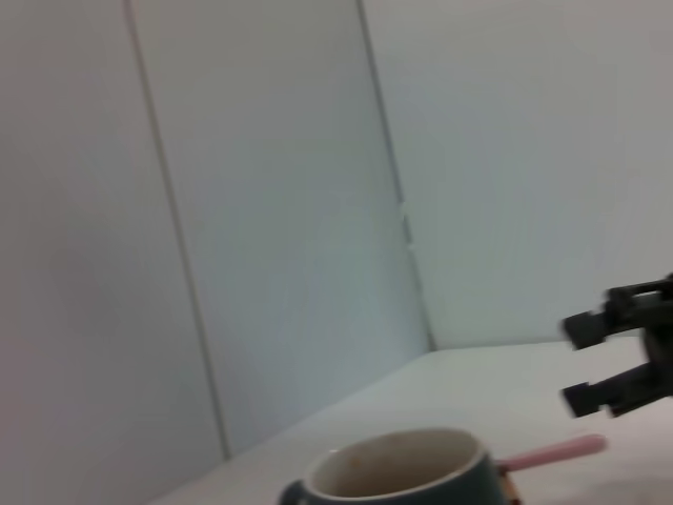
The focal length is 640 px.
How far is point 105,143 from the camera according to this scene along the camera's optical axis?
638 millimetres

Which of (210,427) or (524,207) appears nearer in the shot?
(210,427)

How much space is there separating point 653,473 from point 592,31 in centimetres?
53.1

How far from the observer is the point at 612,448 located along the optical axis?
47.4 centimetres

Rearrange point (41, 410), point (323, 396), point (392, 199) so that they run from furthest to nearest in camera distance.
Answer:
point (392, 199)
point (323, 396)
point (41, 410)

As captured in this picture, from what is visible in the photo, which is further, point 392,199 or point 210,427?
point 392,199

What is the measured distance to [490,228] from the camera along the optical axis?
34.85 inches

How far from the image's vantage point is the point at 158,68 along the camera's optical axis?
0.693 metres

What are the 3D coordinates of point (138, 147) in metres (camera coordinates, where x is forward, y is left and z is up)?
(0.664, 0.197, 0.111)

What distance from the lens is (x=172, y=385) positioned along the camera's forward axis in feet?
2.138

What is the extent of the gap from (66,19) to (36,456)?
0.407m

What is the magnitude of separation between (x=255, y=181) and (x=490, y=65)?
0.347 m

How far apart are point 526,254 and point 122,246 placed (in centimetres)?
51.7

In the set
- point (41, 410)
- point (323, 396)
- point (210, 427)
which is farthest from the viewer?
point (323, 396)

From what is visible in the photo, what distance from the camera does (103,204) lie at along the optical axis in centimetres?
62.6

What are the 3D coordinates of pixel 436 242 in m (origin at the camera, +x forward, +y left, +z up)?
(0.947, -0.159, 0.019)

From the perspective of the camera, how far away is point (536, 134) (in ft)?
2.682

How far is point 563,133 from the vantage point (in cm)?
79.5

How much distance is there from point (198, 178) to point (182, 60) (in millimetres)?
134

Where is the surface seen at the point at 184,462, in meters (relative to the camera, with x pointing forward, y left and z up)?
(0.649, 0.146, -0.208)

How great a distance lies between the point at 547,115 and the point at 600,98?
0.066 metres

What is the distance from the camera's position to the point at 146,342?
63.7cm

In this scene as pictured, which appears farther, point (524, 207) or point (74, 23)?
point (524, 207)
